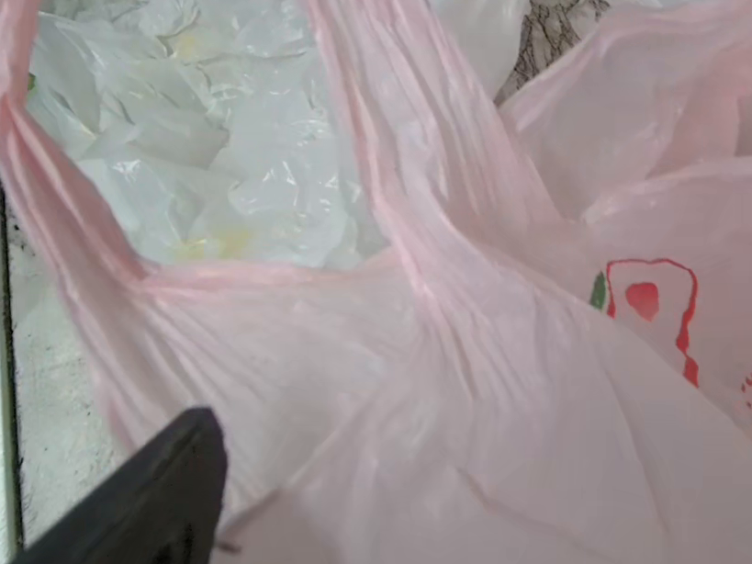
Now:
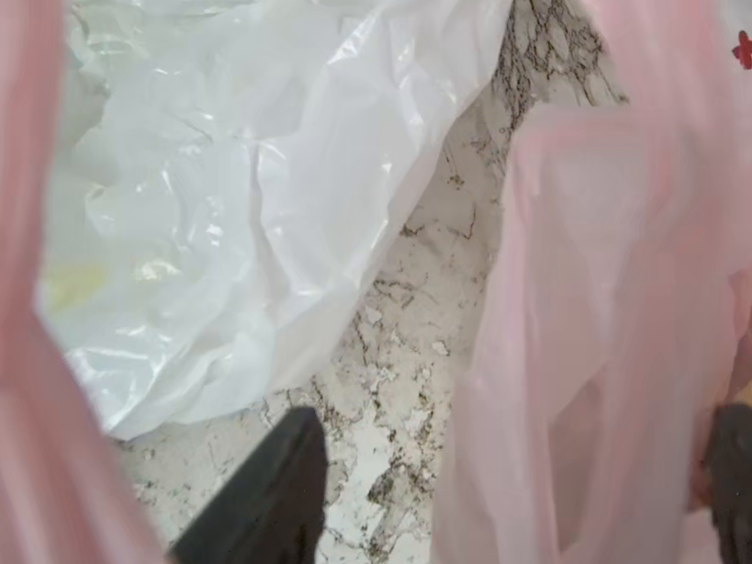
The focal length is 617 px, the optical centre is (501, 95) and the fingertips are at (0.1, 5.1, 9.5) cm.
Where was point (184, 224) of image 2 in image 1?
[301, 197]
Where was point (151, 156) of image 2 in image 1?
[272, 153]
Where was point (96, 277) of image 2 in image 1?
[245, 238]
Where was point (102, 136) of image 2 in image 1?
[231, 150]
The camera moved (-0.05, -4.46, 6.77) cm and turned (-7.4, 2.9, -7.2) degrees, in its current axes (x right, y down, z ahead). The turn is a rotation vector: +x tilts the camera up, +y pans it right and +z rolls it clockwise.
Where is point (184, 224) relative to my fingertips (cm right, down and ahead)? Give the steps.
Same point in image 1: (301, 197)
Lens distortion: small
With the camera's turn undone = (301, 197) rotated by (7.4, -2.9, 7.2) degrees = (262, 90)
Shift in y = 90 - 224 = -134 px
Pixels from centre = 90 - 95 = -5 px
Depth = (focal length * move down - pixels from centre * move ahead) / shift = (617 * (-4.46) - (-5) * 6.77) / (-134) = (-2751.82 - (-33.85)) / (-134) = -2717.97 / (-134) = 20.3 cm
Right of the camera ~ -10.5 cm
Down from the camera ~ 4.0 cm
From the fingertips = (right, down, depth) - fingertips = (-10.5, 4.0, 20.3) - (0.1, 5.1, 9.5) = (-10.6, -1.1, 10.8) cm
Would the fingertips close on that exact spot? no
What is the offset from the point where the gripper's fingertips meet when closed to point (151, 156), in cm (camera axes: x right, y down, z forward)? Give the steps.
Same point in image 1: (272, 153)
Lens distortion: small
With the camera's turn undone = (272, 153) rotated by (7.4, -2.9, 7.2) degrees = (235, 42)
Shift in y = 42 - 156 = -114 px
Pixels from centre = 42 - 95 = -53 px
Depth = (focal length * move down - pixels from centre * move ahead) / shift = (617 * (-4.46) - (-53) * 6.77) / (-114) = (-2751.82 - (-358.81)) / (-114) = -2393.01 / (-114) = 21.0 cm
Right of the camera ~ -11.9 cm
Down from the camera ~ 1.9 cm
From the fingertips = (right, down, depth) - fingertips = (-11.9, 1.9, 21.0) - (0.1, 5.1, 9.5) = (-12.0, -3.2, 11.5) cm
Would the fingertips close on that exact spot? no
